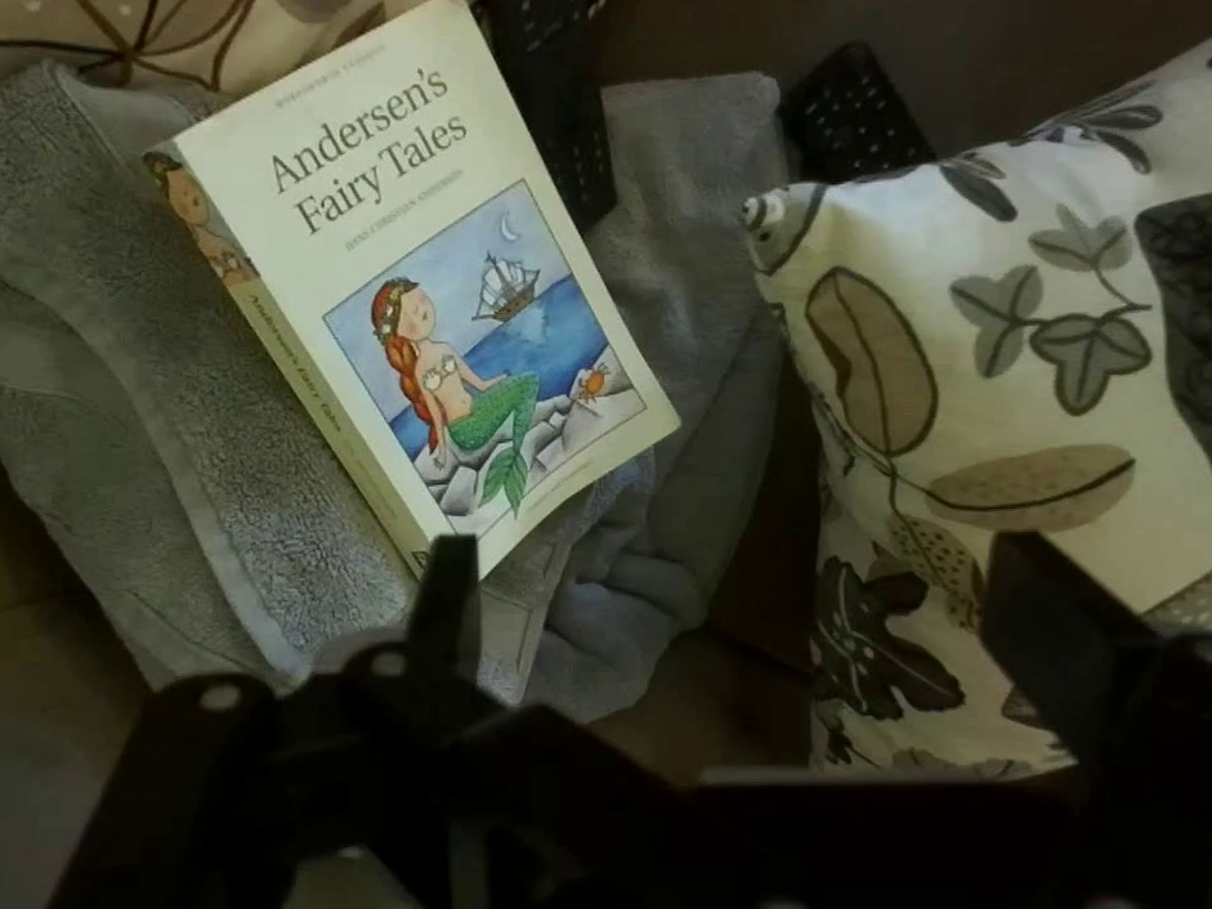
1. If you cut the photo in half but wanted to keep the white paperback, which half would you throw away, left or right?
Right
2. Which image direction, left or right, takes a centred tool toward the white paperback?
Left
